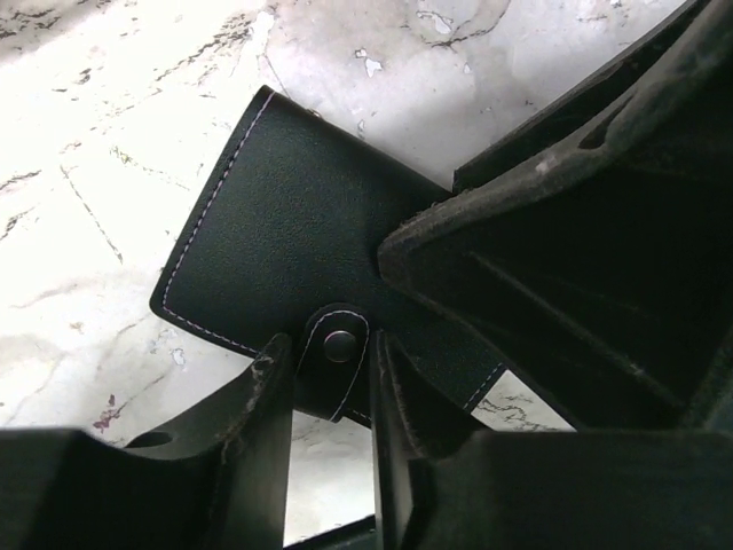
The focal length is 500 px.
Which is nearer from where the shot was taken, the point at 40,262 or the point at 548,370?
the point at 548,370

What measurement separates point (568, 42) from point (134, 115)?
0.130m

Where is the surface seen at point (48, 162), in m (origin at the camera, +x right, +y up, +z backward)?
(-0.094, 0.033, -0.144)

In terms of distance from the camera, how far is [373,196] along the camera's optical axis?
0.142 m

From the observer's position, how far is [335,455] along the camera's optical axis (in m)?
0.178

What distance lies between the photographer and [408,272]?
0.410ft

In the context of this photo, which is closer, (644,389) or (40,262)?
(644,389)

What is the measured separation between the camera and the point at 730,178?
55 millimetres

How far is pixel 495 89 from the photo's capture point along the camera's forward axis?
150 mm

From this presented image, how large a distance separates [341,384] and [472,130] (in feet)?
0.289

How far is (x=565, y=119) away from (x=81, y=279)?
5.76 inches

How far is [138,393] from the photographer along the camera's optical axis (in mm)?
165

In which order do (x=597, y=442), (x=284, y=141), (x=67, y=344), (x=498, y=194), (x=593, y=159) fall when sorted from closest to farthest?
(x=597, y=442) < (x=593, y=159) < (x=498, y=194) < (x=284, y=141) < (x=67, y=344)

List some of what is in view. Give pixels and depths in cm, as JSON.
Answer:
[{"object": "card holder", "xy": [296, 228], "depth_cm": 14.2}]

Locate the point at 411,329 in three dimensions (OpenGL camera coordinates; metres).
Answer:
(0.014, -0.017, -0.157)

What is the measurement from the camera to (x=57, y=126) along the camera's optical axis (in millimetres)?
142

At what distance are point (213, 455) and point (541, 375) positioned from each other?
0.072 metres

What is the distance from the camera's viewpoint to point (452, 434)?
75mm
